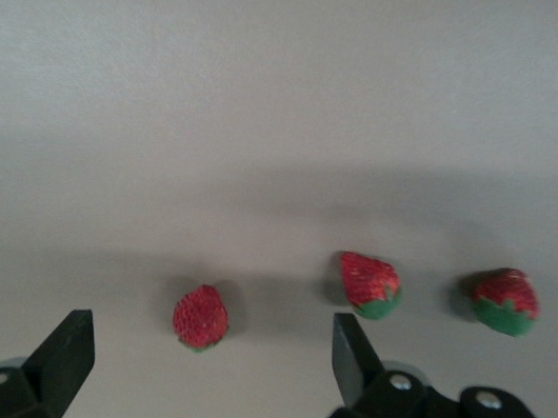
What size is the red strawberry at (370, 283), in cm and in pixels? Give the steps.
Real size ≈ 3.2 cm
Endpoints: (370, 258), (370, 318)
Size in pixels = 318 - 258 = 60 px
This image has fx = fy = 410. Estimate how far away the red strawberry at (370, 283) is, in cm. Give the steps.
Distance = focal length × real size / size in pixels = 410 × 3.2 / 60 = 21.9 cm
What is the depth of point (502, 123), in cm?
22.7
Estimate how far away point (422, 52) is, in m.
0.222
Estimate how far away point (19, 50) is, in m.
0.229
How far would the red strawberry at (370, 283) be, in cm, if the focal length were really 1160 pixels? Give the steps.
Distance = focal length × real size / size in pixels = 1160 × 3.2 / 60 = 61.9 cm
